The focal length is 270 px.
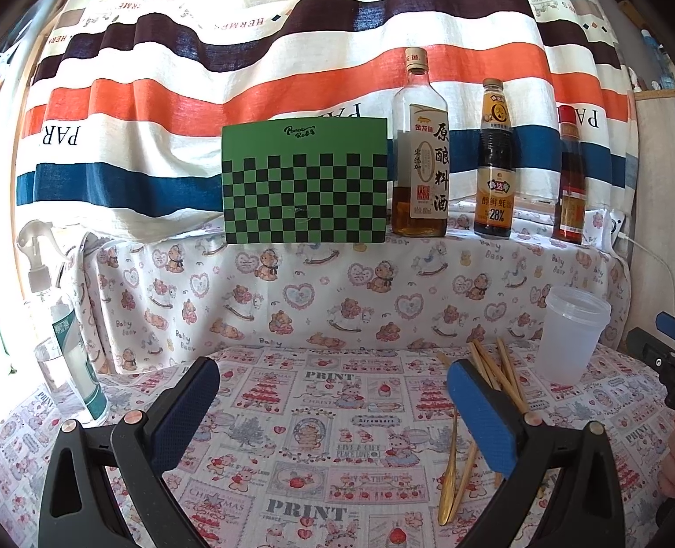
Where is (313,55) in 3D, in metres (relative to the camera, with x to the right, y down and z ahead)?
(-0.030, -0.297, 0.278)

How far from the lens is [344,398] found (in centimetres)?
25.1

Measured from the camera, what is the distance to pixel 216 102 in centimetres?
31.0

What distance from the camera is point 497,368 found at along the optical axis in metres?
0.26

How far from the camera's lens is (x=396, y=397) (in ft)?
0.82

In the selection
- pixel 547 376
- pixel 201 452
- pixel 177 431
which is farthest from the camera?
pixel 547 376

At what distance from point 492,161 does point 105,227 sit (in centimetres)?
55.0

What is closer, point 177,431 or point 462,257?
point 177,431

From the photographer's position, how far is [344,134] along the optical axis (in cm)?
24.2

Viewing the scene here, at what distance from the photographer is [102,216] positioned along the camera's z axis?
267mm

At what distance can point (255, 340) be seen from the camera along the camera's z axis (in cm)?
33.1

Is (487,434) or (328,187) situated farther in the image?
(328,187)

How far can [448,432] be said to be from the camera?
197 mm

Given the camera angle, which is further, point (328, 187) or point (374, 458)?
point (328, 187)

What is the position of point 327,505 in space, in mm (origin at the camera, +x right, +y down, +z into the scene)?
(-6, 157, 133)

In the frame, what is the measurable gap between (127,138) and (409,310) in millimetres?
459

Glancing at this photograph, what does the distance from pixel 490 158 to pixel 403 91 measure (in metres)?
0.15

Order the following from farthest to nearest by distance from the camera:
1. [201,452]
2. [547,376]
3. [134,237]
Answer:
[134,237]
[547,376]
[201,452]

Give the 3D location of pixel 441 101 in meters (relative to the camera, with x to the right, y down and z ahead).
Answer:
(0.131, -0.215, 0.269)

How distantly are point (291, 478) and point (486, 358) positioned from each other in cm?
25.5

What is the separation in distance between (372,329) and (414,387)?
8.9cm

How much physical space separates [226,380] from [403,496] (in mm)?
216

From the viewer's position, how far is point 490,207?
0.33 meters
